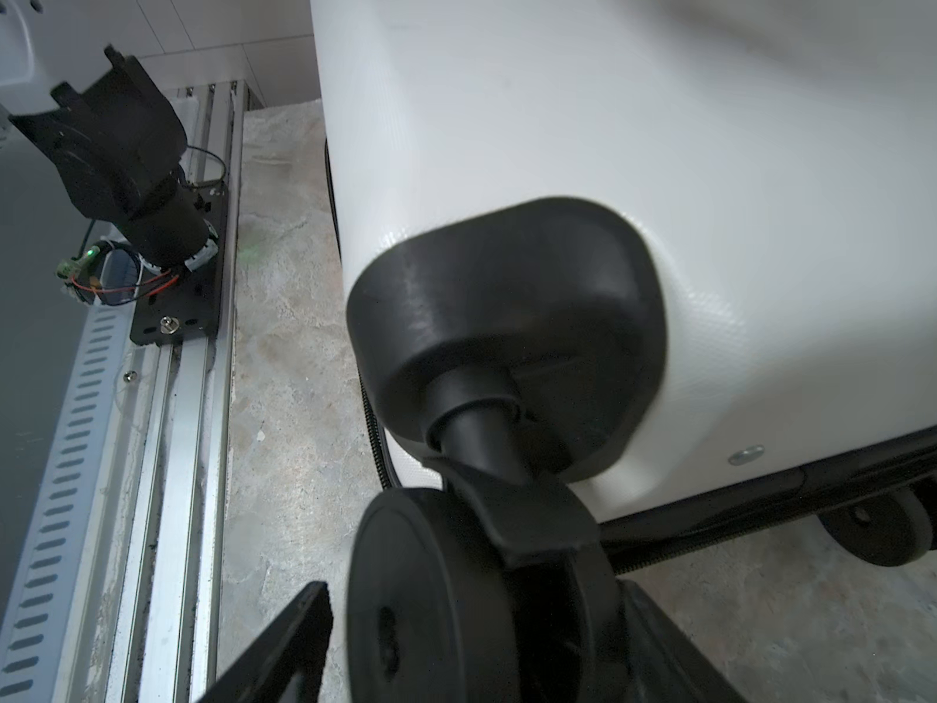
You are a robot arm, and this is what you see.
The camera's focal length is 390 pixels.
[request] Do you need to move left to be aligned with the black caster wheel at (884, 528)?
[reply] No
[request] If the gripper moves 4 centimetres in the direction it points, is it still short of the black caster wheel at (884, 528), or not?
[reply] Yes
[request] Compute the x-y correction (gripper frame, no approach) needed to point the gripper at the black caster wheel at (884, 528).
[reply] 24.9 centimetres to the right, then 9.7 centimetres down
